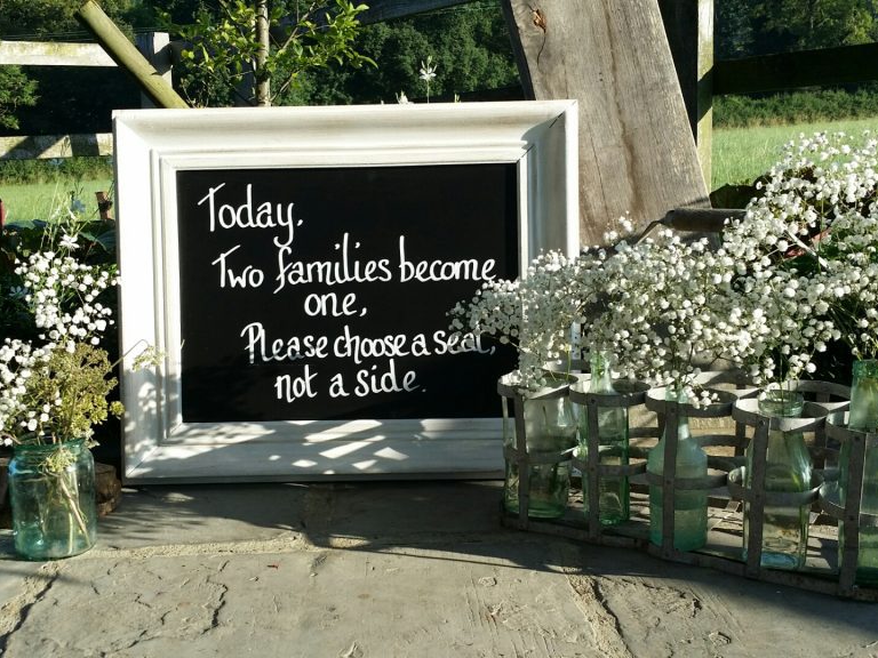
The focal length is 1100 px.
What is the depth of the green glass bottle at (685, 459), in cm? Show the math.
Edges: (661, 388), (661, 545)
Real size ≈ 34.1 cm
Size in the image = 545 − 388 = 157 px
Distance = focal length × real size / size in the image = 1100 × 34.1 / 157 = 238.9 cm
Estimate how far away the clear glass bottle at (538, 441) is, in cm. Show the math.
Edges: (548, 375), (553, 519)
Real size ≈ 33.6 cm
Size in the image = √((553 − 548)² + (519 − 375)²) = 144 px
Distance = focal length × real size / size in the image = 1100 × 33.6 / 144 = 256.7 cm
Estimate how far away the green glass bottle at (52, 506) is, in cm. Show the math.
Edges: (52, 443), (52, 559)
Real size ≈ 26.0 cm
Size in the image = 559 − 443 = 116 px
Distance = focal length × real size / size in the image = 1100 × 26.0 / 116 = 246.6 cm
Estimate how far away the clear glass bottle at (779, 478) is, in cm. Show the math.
Edges: (786, 386), (775, 568)
Real size ≈ 37.7 cm
Size in the image = √((786 − 775)² + (568 − 386)²) = 182 px
Distance = focal length × real size / size in the image = 1100 × 37.7 / 182 = 227.9 cm
